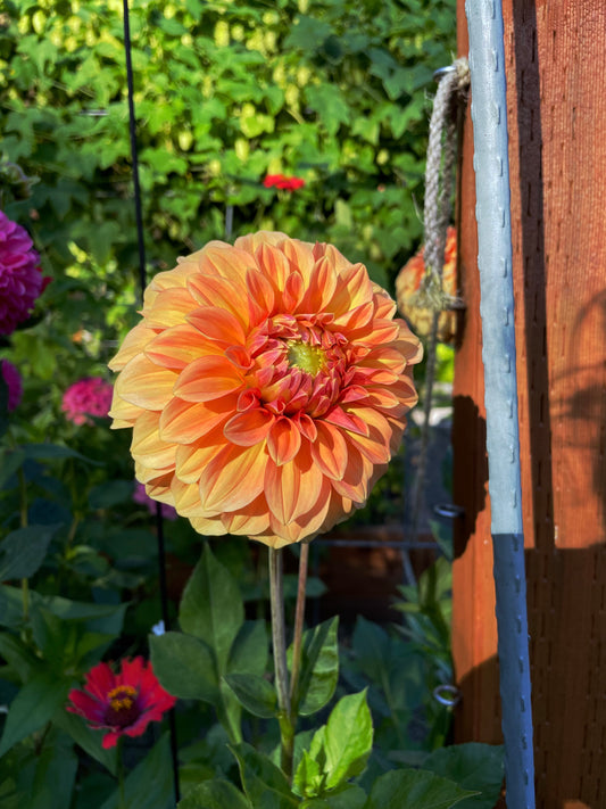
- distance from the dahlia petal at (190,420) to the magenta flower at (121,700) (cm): 30.0
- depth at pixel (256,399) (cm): 47.7
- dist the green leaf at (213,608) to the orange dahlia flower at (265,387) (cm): 21.1
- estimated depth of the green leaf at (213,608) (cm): 64.2
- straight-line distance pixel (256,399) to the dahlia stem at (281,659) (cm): 13.4
